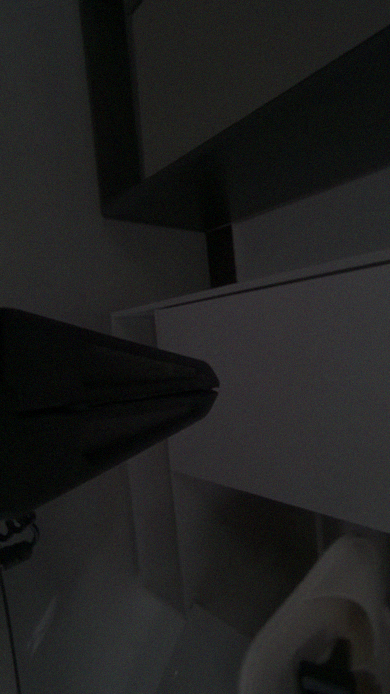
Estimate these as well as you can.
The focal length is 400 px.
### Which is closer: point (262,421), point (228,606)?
Point (262,421)

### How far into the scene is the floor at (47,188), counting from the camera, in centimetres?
61 centimeters

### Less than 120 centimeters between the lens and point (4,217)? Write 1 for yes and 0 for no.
1

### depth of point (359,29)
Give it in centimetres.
34 centimeters

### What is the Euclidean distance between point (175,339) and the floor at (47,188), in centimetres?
31 centimeters

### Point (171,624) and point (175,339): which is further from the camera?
Point (171,624)

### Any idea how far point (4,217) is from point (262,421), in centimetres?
46 centimeters

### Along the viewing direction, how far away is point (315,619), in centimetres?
38 centimeters

